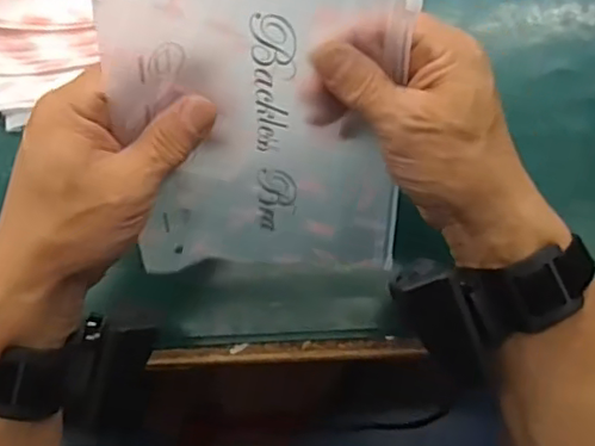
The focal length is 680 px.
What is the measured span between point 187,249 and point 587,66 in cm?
28.7

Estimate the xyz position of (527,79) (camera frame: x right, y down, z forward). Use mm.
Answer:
(155, -97, 450)

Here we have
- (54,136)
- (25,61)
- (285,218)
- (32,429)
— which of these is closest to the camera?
(54,136)

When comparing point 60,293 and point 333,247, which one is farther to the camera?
point 333,247

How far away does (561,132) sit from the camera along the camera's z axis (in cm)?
43.9

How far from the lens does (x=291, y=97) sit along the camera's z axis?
0.349 metres

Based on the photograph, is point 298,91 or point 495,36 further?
point 495,36

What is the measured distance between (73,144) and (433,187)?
16.9 centimetres

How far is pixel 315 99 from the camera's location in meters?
0.353

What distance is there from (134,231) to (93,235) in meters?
0.020

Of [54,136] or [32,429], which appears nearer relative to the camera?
[54,136]

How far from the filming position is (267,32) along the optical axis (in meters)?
0.325

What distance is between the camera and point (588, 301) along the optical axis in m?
0.329

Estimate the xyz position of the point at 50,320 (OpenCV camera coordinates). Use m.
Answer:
(-0.118, 0.046, 0.327)

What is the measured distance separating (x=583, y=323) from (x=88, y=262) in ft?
0.780

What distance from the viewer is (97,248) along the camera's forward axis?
12.53 inches

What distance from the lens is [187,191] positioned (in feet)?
1.277

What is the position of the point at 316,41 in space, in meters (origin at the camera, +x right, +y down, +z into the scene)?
(0.009, -0.089, 0.331)

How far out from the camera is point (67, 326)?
1.125 feet

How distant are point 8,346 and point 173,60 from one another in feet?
0.506

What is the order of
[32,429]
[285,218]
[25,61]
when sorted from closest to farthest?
[32,429]
[285,218]
[25,61]

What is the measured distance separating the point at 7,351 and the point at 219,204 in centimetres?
13.8

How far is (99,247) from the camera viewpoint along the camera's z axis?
31.8 centimetres
